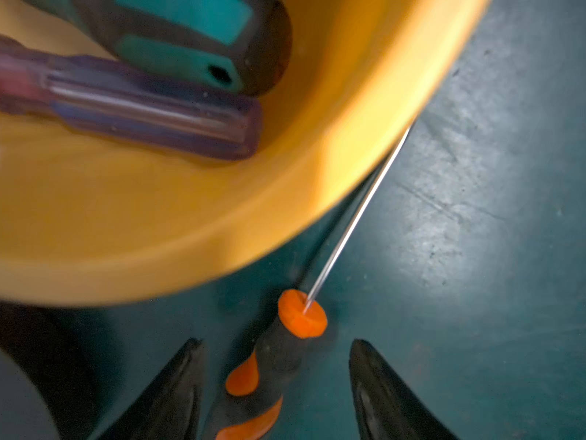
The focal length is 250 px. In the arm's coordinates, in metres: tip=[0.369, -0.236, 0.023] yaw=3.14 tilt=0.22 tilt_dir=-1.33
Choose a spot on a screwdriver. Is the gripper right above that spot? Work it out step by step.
Screwdriver: pixel (273, 362)
Spot straight below the gripper: (281, 354)
Offset right in the picture ≈ -0.003 m
Offset up in the picture ≈ 0.003 m
Picture right, in the arm's axes = (cos(yaw), sin(yaw)) = (cos(3.14), sin(3.14)) = (-1.000, 0.002)
Picture up, in the arm's axes = (-sin(yaw), cos(yaw)) = (-0.002, -1.000)
Move = offset right × picture right + offset up × picture up = -0.003 × (-1.000, 0.002) + 0.003 × (-0.002, -1.000) = (0.003, -0.003) m
Goal = tip + move = (0.369, -0.236) + (0.003, -0.003) = (0.372, -0.239) m
Length of the move = √(0.003² + (-0.003)²) = 0.004 m
Lined up (within 0.02 m)? 0.004 < 0.02, so yes
